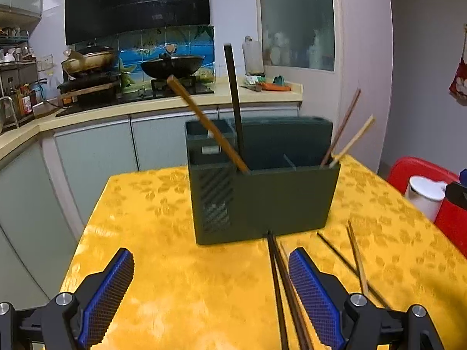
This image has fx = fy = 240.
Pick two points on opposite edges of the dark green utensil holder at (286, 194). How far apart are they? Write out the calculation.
Actual size ~ 15.8 cm
Edges: (260, 118), (269, 230)
Apparent size = sqrt((269 - 260)**2 + (230 - 118)**2) = 112 px
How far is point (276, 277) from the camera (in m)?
0.28
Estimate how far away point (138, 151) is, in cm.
98.1
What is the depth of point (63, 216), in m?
1.06
